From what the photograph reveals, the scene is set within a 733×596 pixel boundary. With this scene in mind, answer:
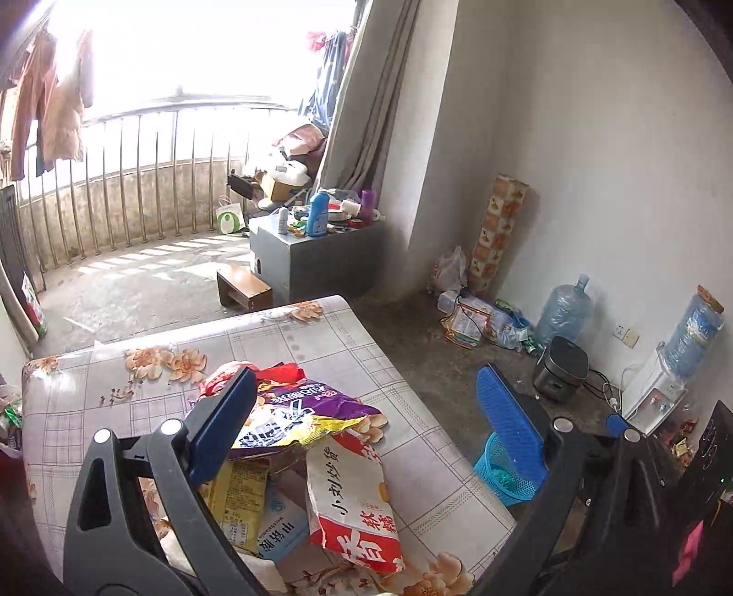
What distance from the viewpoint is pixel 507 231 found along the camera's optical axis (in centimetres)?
143.7

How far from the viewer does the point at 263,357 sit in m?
0.43

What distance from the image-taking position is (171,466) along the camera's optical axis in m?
0.05

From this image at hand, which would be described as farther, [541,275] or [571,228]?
[541,275]

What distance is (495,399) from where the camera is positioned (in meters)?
0.09

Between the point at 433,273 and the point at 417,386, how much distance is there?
0.76 meters

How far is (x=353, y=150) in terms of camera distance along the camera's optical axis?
4.466ft

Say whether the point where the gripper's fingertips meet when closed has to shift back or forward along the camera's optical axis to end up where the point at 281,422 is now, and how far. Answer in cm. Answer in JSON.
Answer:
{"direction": "forward", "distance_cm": 11.5}

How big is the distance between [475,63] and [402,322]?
144.9cm

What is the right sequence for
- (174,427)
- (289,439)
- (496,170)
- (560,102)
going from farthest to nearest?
1. (496,170)
2. (560,102)
3. (289,439)
4. (174,427)

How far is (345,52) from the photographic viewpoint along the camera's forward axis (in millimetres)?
1398

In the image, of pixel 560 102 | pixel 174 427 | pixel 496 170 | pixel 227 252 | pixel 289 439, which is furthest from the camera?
pixel 227 252

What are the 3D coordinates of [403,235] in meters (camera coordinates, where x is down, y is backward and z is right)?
(-0.289, -1.438, 0.178)

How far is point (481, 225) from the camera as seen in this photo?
1.58 metres

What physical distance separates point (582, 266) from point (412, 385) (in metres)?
1.15

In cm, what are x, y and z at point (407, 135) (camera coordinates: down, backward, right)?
(-78.1, -125.4, 19.5)

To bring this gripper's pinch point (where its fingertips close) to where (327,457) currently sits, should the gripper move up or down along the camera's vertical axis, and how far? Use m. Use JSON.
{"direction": "down", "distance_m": 0.126}

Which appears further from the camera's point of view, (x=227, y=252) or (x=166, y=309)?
(x=227, y=252)

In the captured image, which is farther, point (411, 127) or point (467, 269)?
point (467, 269)

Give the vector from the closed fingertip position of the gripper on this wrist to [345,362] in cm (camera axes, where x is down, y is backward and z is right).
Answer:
(8.5, -33.4, -3.9)

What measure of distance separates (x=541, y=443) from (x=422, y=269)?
1.56 m

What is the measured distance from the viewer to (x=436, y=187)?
1335 mm

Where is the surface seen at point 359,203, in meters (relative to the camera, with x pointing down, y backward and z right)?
(-0.454, -1.410, -0.050)

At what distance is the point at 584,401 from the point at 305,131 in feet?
7.00

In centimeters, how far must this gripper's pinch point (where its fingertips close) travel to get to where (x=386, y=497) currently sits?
22.4

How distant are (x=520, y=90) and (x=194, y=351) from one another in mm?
1969

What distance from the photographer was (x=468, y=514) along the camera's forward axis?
25.3 cm
